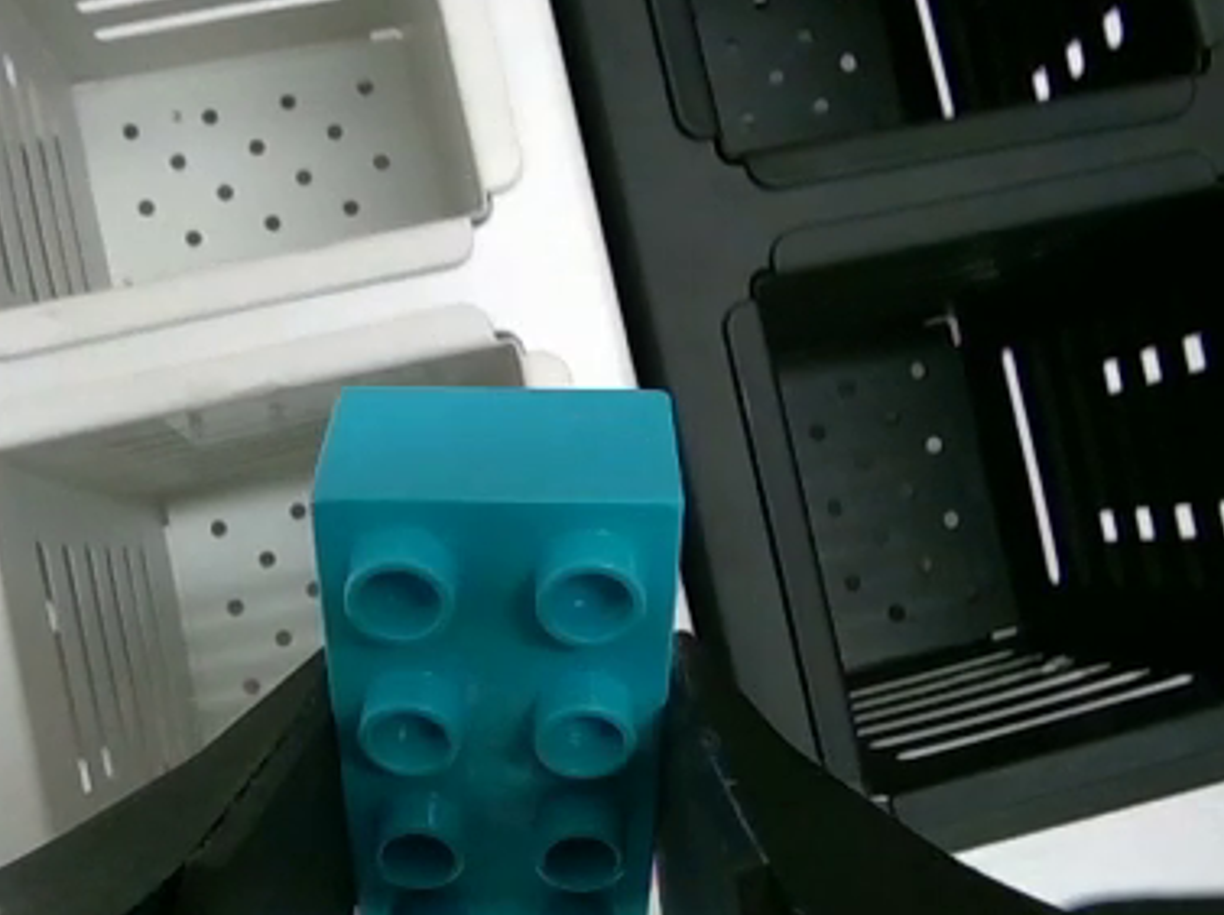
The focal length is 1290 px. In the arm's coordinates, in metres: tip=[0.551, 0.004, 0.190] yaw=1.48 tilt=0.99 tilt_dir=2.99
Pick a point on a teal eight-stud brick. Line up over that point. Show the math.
Teal eight-stud brick: pixel (495, 520)
Where the gripper would land: (510, 664)
Error right in the image ≈ -0.003 m
Error up in the image ≈ 0.013 m
Image right, in the arm's axes = (cos(yaw), sin(yaw)) = (cos(1.48), sin(1.48)) = (0.091, 0.996)
Image up, in the arm's axes = (-sin(yaw), cos(yaw)) = (-0.996, 0.091)
Move = error right * image right + error up * image up = -0.003 * (0.091, 0.996) + 0.013 * (-0.996, 0.091) = (-0.013, -0.002) m
Target = tip + move = (0.551, 0.004) + (-0.013, -0.002) = (0.538, 0.002) m
Distance to move = sqrt((-0.013)^2 + (-0.002)^2) = 0.013 m
Lined up already (within 0.02 m)? 0.013 < 0.02, so yes
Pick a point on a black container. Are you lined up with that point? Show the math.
Black container: pixel (962, 189)
Where the gripper would land: (510, 664)
Error right in the image ≈ 0.066 m
Error up in the image ≈ 0.066 m
Image right, in the arm's axes = (cos(yaw), sin(yaw)) = (cos(1.48), sin(1.48)) = (0.091, 0.996)
Image up, in the arm's axes = (-sin(yaw), cos(yaw)) = (-0.996, 0.091)
Move = error right * image right + error up * image up = 0.066 * (0.091, 0.996) + 0.066 * (-0.996, 0.091) = (-0.060, 0.072) m
Target = tip + move = (0.551, 0.004) + (-0.060, 0.072) = (0.491, 0.076) m
Distance to move = sqrt((-0.060)^2 + 0.072^2) = 0.094 m
Lined up (within 0.02 m)? 0.094 >= 0.02, so no
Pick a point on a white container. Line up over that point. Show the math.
White container: pixel (163, 21)
Where the gripper would land: (510, 664)
Error right in the image ≈ -0.063 m
Error up in the image ≈ 0.128 m
Image right, in the arm's axes = (cos(yaw), sin(yaw)) = (cos(1.48), sin(1.48)) = (0.091, 0.996)
Image up, in the arm's axes = (-sin(yaw), cos(yaw)) = (-0.996, 0.091)
Move = error right * image right + error up * image up = -0.063 * (0.091, 0.996) + 0.128 * (-0.996, 0.091) = (-0.133, -0.051) m
Target = tip + move = (0.551, 0.004) + (-0.133, -0.051) = (0.418, -0.047) m
Distance to move = sqrt((-0.133)^2 + (-0.051)^2) = 0.142 m
Lined up already (within 0.02 m)? 0.142 >= 0.02, so no
